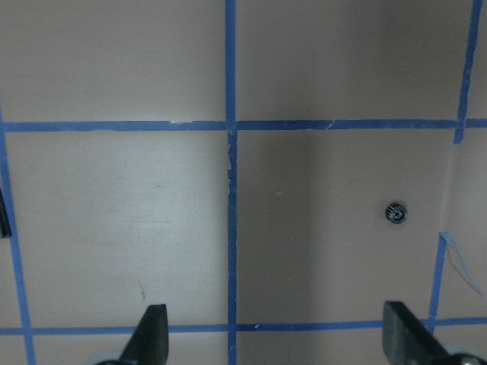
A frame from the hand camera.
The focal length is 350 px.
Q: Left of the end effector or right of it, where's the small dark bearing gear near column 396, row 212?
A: Right
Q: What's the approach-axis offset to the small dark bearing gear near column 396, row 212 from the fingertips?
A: 233 mm
